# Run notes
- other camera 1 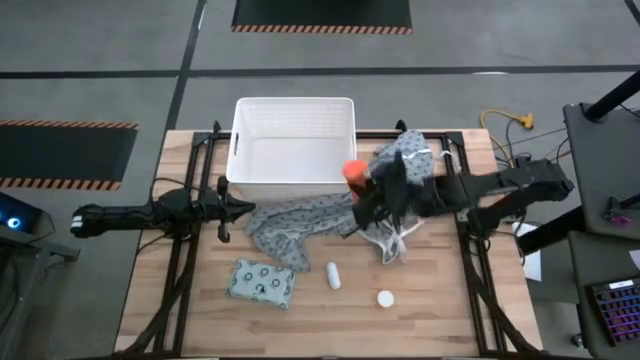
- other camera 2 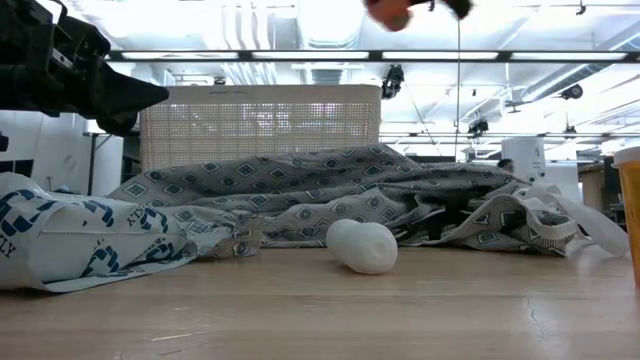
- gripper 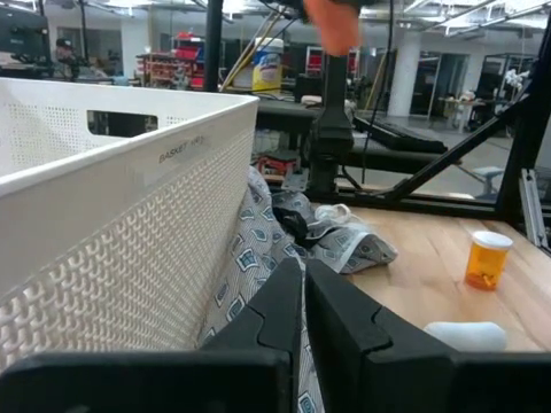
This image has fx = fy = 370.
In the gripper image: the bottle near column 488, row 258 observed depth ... 47cm
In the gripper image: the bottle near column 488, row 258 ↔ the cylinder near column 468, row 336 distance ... 17cm
